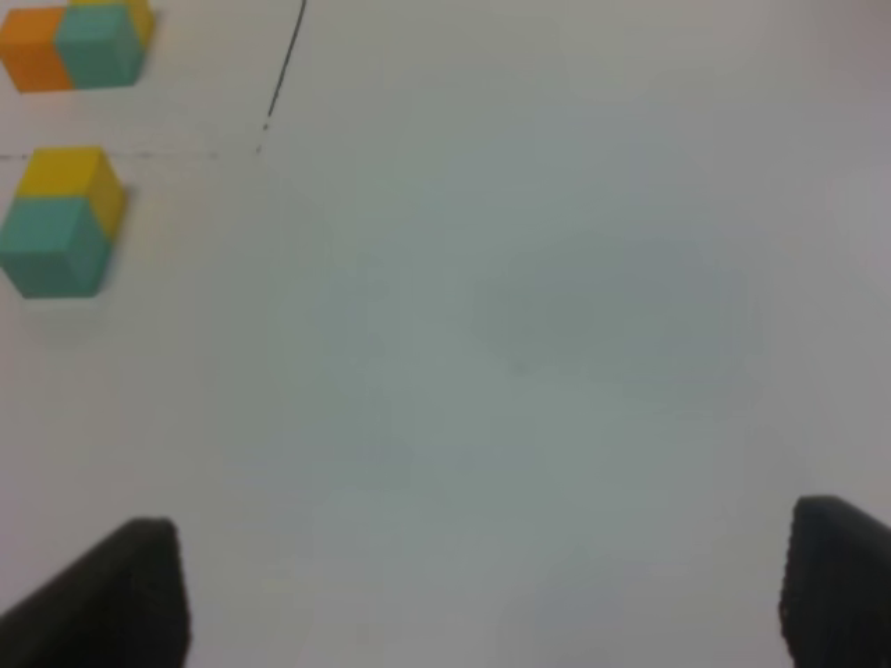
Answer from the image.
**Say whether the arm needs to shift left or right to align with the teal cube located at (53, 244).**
left

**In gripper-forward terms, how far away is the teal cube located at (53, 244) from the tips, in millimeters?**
300

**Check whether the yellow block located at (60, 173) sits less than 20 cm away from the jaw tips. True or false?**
False

